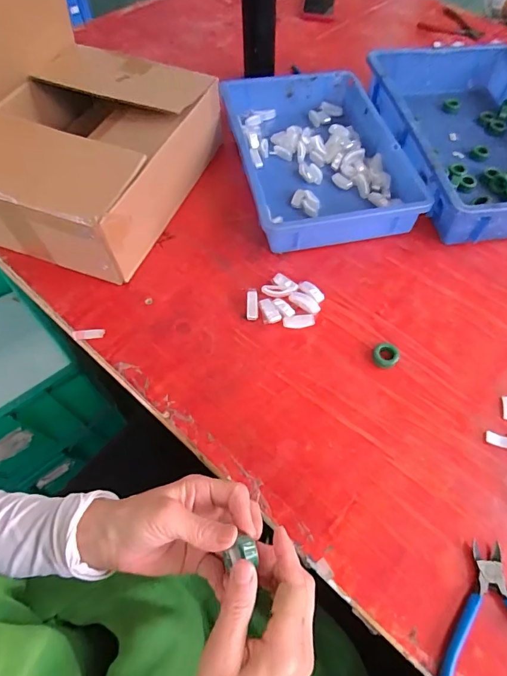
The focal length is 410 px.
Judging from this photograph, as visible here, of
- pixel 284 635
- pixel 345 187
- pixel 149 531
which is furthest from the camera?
pixel 345 187

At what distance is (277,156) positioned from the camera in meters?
0.703

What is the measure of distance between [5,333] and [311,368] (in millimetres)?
960

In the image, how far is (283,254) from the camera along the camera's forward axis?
0.584 metres

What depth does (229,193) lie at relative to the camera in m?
0.674

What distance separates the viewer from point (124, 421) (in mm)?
979

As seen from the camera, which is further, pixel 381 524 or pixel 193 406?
pixel 193 406

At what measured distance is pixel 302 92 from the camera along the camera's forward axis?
73.6 centimetres

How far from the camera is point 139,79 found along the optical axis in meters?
0.627

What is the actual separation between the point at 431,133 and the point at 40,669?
34.86 inches

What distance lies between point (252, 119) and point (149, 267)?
0.366 m

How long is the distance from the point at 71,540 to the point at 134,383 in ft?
0.640

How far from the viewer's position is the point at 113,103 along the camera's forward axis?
602mm

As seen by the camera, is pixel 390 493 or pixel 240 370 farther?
pixel 240 370

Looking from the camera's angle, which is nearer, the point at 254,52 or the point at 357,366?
the point at 357,366

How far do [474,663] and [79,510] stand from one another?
36.1cm

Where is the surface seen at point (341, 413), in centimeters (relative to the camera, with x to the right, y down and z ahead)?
(10.2, 8.6, 45.4)

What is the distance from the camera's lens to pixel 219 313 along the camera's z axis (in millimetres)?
531

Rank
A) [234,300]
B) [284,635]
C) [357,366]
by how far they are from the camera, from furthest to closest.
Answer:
[234,300] > [357,366] > [284,635]

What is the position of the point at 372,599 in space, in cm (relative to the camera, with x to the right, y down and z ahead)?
(11.1, 24.3, 36.2)

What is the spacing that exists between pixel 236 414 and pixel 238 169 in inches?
17.60

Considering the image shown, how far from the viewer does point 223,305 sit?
21.19 inches

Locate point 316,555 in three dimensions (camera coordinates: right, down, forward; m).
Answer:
(0.062, 0.210, 0.381)
